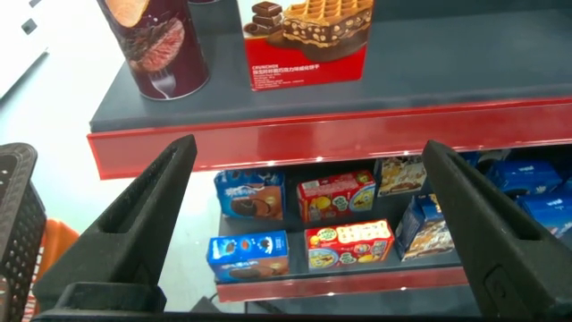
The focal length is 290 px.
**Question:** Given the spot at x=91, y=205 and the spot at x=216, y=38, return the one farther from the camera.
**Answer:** spot at x=91, y=205

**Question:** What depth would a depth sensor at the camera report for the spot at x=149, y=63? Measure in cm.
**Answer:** 22.9

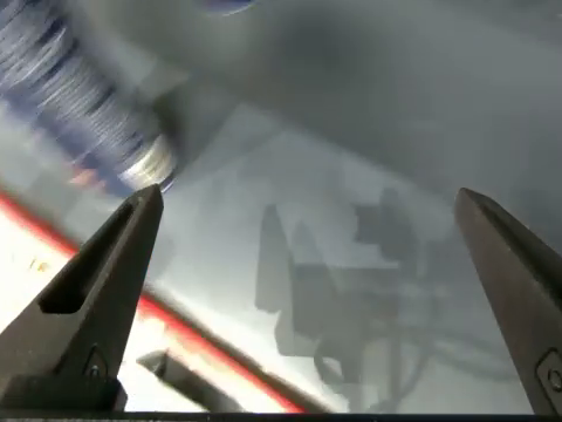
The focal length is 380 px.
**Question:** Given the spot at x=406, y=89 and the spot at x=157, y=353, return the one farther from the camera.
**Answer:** spot at x=406, y=89

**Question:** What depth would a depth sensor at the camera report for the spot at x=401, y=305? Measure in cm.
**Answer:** 23.4

